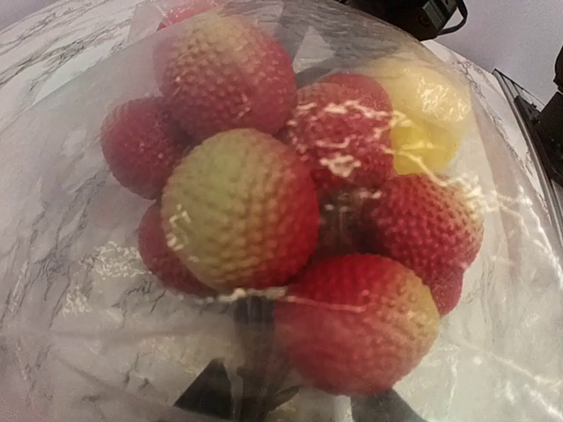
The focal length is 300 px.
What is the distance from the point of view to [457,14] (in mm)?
364

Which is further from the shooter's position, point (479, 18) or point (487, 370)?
point (479, 18)

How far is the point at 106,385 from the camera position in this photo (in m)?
0.08

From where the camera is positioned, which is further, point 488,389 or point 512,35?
point 512,35

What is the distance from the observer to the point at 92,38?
0.712 ft

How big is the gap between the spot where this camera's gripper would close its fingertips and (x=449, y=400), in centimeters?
7.5

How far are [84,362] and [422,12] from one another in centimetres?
21.8

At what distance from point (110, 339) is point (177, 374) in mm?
30

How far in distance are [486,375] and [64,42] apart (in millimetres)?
427

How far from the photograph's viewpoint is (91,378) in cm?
8.3

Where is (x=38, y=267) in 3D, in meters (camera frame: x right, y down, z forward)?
(-0.112, 0.023, 0.099)

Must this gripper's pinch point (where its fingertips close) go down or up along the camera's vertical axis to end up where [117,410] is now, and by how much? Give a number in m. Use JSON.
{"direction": "down", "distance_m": 0.017}

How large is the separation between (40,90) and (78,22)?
160 mm

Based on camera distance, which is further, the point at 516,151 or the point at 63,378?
the point at 516,151

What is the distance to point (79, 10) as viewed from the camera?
0.860 ft

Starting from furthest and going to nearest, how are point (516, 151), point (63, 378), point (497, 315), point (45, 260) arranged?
point (516, 151), point (497, 315), point (45, 260), point (63, 378)

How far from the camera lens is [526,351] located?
0.389 feet

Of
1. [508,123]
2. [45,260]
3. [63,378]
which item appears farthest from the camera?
[508,123]

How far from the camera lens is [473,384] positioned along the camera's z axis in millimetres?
105

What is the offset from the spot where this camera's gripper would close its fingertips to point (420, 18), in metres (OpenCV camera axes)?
(0.068, -0.155, 0.026)

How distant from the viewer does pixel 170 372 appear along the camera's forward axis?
0.303 ft

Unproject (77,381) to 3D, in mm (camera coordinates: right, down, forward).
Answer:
(-79, 62, 81)

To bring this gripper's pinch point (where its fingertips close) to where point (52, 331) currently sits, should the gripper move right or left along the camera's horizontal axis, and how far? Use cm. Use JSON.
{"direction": "left", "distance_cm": 9.6}

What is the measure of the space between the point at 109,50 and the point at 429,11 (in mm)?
253

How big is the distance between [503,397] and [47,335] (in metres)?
0.21

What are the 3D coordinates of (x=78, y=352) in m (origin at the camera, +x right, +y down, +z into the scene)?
(-0.080, 0.053, 0.087)

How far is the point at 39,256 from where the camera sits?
0.336ft
